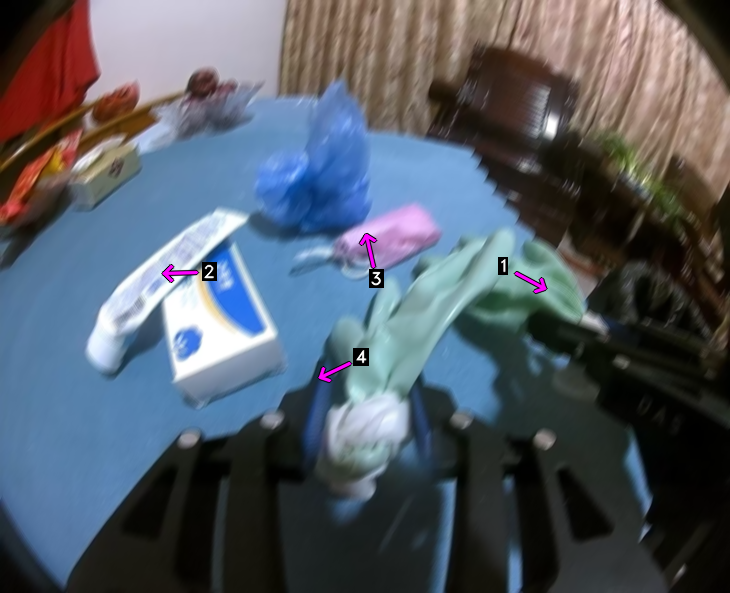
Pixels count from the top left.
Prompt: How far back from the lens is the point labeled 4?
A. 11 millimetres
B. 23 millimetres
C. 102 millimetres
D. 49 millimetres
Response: C

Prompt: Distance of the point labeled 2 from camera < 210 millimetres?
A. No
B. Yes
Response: B

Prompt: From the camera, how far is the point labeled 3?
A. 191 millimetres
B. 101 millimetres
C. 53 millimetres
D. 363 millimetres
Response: A

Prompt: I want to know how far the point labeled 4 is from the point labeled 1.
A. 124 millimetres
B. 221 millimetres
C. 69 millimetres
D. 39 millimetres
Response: A

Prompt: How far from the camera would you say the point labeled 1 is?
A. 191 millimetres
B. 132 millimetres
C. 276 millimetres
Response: B

